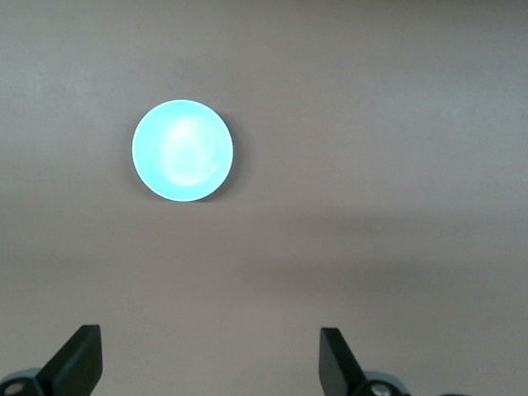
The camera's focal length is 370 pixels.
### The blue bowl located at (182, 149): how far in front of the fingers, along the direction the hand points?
It's 12.7 inches.

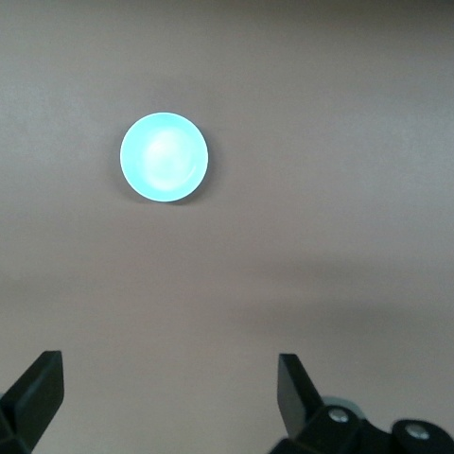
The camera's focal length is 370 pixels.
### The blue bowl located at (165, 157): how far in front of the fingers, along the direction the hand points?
It's 15.1 inches.

